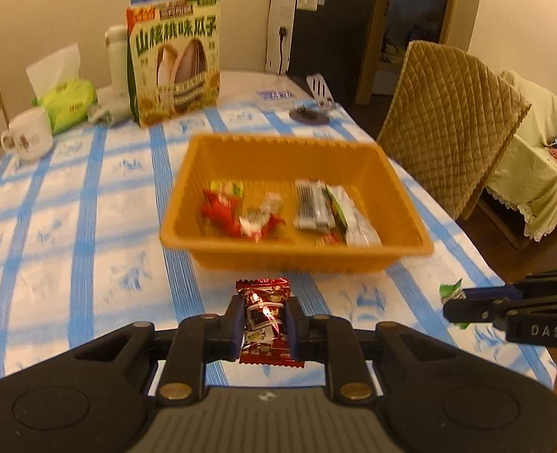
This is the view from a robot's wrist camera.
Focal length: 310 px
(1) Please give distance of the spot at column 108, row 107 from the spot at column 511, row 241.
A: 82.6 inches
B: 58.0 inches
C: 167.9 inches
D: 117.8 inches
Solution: A
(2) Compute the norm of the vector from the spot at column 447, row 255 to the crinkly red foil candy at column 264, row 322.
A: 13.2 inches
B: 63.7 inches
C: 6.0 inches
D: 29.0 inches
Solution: A
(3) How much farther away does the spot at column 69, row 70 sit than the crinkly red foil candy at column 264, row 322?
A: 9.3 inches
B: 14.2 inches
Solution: B
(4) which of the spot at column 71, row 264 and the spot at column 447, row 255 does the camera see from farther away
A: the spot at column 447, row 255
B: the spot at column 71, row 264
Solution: A
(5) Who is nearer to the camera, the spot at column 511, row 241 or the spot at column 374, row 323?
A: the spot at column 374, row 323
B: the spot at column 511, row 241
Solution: A
